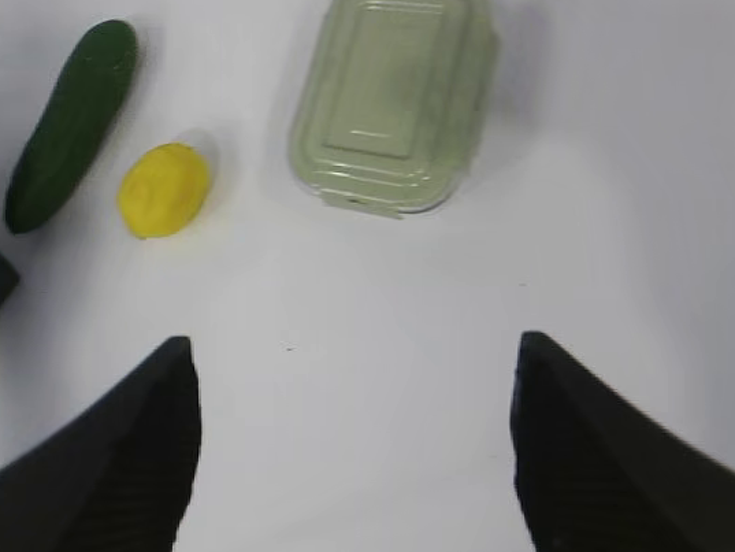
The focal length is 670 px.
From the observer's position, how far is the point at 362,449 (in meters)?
0.383

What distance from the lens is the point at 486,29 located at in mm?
365

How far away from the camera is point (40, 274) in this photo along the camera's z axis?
1.548ft

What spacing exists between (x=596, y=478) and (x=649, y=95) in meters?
0.356

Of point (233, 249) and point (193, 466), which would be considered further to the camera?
point (233, 249)

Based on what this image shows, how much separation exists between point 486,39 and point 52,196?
1.004 feet

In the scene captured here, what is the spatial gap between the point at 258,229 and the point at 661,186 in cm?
24.3

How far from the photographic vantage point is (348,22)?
15.19 inches

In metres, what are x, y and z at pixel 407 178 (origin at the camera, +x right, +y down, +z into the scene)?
(0.021, -0.051, 0.351)

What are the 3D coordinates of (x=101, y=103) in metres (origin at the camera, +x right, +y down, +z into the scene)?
(-0.185, -0.120, 0.461)

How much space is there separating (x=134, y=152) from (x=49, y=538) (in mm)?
449

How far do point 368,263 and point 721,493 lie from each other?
337 mm

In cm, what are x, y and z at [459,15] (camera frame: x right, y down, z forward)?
(5.1, -14.4, 36.6)

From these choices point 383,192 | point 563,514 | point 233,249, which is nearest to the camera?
point 563,514

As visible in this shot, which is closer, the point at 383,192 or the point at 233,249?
the point at 383,192

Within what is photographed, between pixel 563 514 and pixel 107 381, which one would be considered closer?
pixel 563 514

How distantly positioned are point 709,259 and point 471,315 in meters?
0.127

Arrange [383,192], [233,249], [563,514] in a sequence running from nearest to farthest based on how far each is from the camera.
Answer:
[563,514], [383,192], [233,249]

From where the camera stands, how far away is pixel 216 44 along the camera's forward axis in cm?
48.2

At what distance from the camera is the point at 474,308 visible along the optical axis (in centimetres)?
38.5

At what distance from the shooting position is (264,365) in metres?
0.411

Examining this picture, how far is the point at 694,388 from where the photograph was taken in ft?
1.135

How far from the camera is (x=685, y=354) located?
35.1 centimetres
